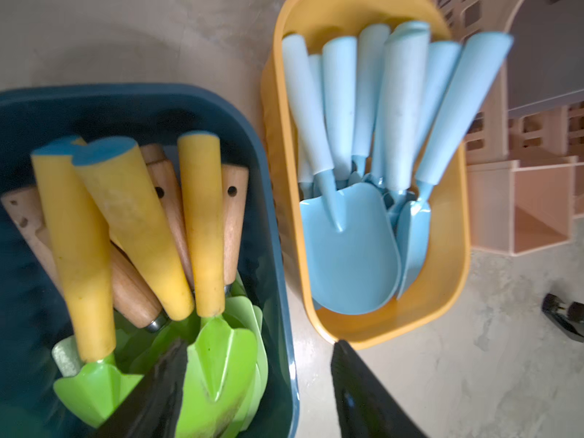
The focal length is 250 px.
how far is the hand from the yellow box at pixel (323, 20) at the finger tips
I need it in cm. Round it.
20
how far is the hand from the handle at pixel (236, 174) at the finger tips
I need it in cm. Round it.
9
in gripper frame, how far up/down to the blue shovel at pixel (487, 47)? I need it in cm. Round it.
11 up
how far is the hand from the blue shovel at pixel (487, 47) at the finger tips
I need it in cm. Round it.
23
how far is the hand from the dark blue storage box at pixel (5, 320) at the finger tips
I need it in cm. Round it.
15
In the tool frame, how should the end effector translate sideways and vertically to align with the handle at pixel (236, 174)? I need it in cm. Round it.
2 left / 4 up
